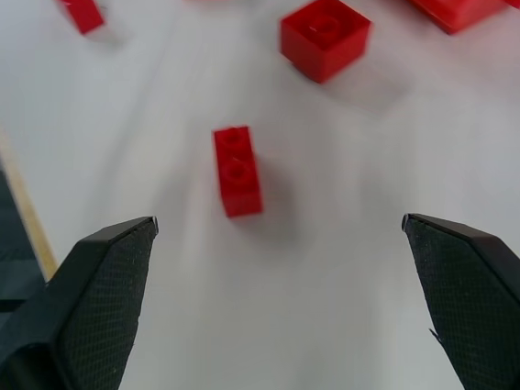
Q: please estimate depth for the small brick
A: Around 0.151 meters.
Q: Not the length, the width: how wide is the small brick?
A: Around 0.016 meters.
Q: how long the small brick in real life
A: Around 0.039 meters.
